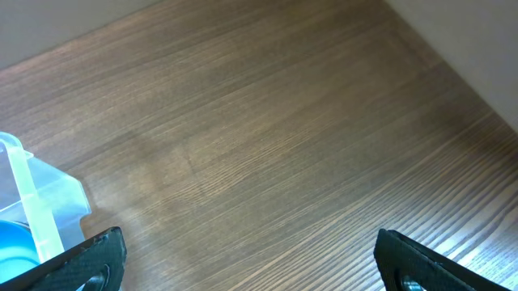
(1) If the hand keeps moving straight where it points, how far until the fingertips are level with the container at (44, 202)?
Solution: 15.0 centimeters
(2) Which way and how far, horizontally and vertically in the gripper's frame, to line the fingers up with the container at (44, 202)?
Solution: left by 22.5 centimeters, then down by 9.8 centimeters
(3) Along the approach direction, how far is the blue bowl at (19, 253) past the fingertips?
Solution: 15.2 centimeters
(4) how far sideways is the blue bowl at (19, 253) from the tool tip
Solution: left by 28.1 centimeters
